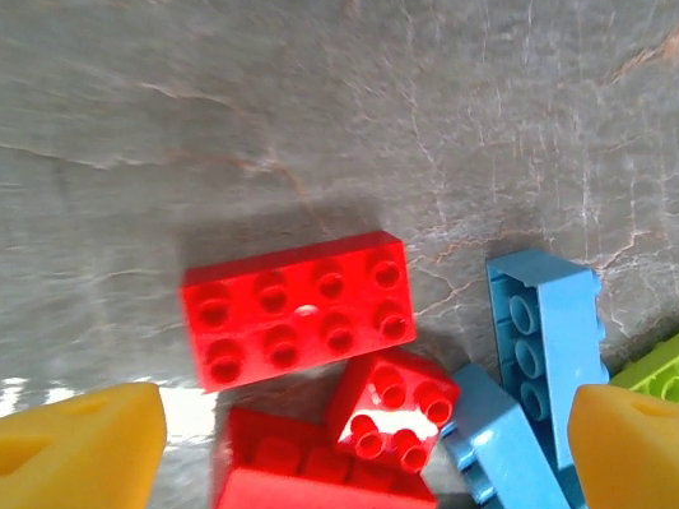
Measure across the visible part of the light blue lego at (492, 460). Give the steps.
Real span ≈ 2.6 cm
Edge pixels: (464, 475), (535, 439)
Apparent span = √((535 - 464)² + (475 - 439)²) = 80 px
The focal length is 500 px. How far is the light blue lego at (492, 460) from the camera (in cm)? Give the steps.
Distance = focal length · real span / apparent span = 500 · 2.6 / 80 = 16.2 cm
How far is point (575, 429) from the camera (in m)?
0.092
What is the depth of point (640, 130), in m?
0.185
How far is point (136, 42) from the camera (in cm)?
13.7
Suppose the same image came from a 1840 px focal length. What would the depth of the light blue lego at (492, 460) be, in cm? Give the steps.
Distance = focal length · real span / apparent span = 1840 · 2.6 / 80 = 59.8 cm
